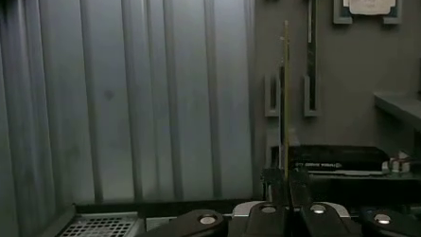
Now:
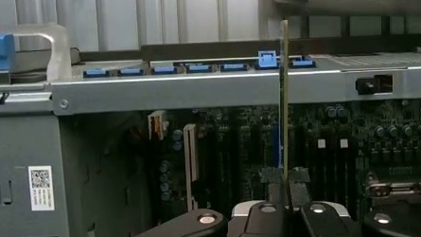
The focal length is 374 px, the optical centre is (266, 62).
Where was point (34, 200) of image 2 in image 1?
out of view
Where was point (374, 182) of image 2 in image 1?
out of view
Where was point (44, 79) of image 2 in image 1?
out of view
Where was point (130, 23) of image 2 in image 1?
[125, 175]
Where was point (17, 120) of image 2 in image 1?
out of view
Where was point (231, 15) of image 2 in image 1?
[224, 168]
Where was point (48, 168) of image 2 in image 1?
out of view
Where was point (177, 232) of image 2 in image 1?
on the gripper
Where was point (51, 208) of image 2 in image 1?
out of view
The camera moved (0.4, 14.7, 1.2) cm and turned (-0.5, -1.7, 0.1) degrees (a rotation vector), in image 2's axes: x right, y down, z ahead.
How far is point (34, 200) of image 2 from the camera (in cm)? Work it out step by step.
Match in image 1: out of view, so can't triangulate
Estimated depth ≈ 20.7 cm
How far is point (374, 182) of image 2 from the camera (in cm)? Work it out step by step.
Match in image 1: out of view, so can't triangulate
Estimated depth ≈ 35.3 cm
